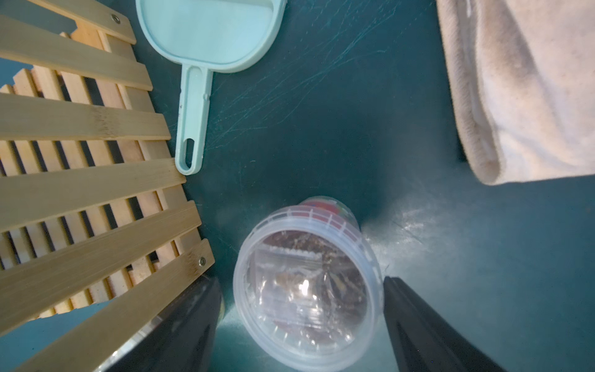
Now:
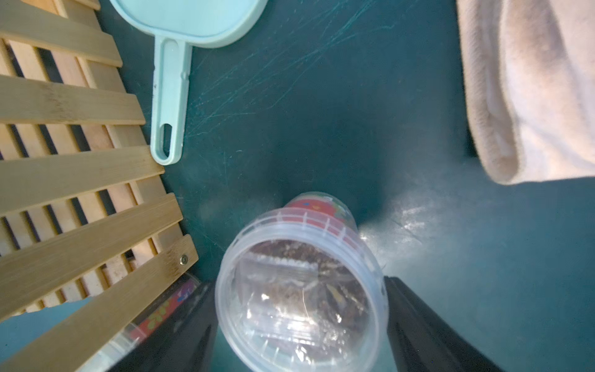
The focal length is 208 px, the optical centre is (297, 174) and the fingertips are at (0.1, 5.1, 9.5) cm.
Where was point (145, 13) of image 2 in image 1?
[174, 46]
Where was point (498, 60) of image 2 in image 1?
[476, 77]
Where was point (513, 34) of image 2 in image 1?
[489, 55]
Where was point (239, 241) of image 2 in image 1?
[254, 234]
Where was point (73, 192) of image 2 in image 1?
[109, 199]
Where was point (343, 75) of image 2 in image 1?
[344, 93]
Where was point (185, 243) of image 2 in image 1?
[203, 247]
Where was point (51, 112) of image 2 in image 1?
[99, 131]
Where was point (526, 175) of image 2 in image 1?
[507, 176]
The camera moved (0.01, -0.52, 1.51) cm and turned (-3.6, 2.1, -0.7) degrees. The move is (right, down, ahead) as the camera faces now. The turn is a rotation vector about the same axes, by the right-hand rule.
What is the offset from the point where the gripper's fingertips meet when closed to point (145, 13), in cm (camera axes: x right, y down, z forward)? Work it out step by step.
Same point in image 1: (174, 46)
Lens distortion: small
Corrected for the turn = (174, 46) rotated by (3.6, -2.1, 0.7) degrees = (160, 22)
Disparity in x = 160 - 145 = 15 px
Pixels from centre = 160 - 297 = -137 px
Depth = (focal length * move right - pixels from centre * move ahead) / disparity = (208 * 0.01 - (-137) * 1.51) / 15 = (2.08 - (-206.87)) / 15 = 208.95 / 15 = 13.9 cm
Right of the camera ~ -10.2 cm
Down from the camera ~ -10.0 cm
Offset = (right, down, depth) - fingertips = (-10.2, -10.0, 13.9) - (0.1, 5.1, 9.5) = (-10.3, -15.1, 4.4) cm
Would the fingertips close on that exact spot? no
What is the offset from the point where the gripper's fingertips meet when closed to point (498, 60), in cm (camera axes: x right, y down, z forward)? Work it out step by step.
Same point in image 1: (476, 77)
Lens distortion: small
Corrected for the turn = (476, 77) rotated by (3.6, -2.1, 0.7) degrees = (470, 66)
Disparity in x = 470 - 498 = -28 px
Pixels from centre = 470 - 297 = 173 px
Depth = (focal length * move right - pixels from centre * move ahead) / disparity = (208 * 0.01 - 173 * 1.51) / (-28) = (2.08 - 261.23) / (-28) = -259.15 / (-28) = 9.3 cm
Right of the camera ~ 8.9 cm
Down from the camera ~ -4.7 cm
Offset = (right, down, depth) - fingertips = (8.9, -4.7, 9.3) - (0.1, 5.1, 9.5) = (8.8, -9.8, -0.2) cm
Would the fingertips close on that exact spot? no
